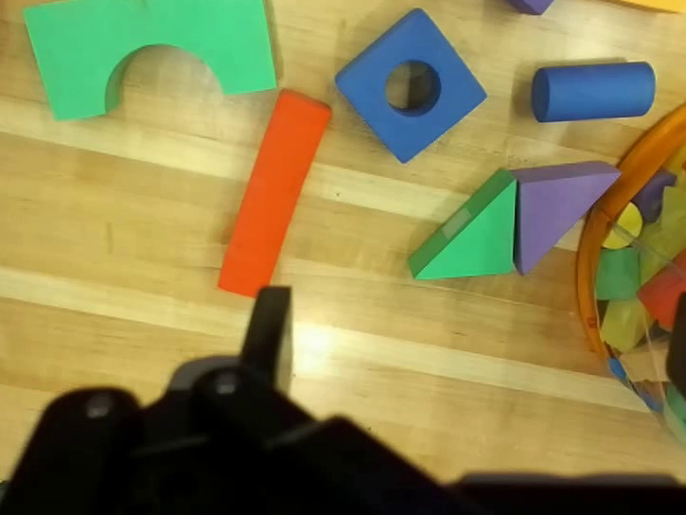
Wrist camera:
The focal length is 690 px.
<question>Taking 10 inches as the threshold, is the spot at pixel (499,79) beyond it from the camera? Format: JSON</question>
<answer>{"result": true}</answer>
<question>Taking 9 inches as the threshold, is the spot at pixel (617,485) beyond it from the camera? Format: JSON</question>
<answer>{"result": false}</answer>
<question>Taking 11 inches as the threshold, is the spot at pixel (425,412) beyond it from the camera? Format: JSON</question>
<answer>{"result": true}</answer>
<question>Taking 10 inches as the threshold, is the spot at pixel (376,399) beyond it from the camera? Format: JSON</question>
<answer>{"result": true}</answer>
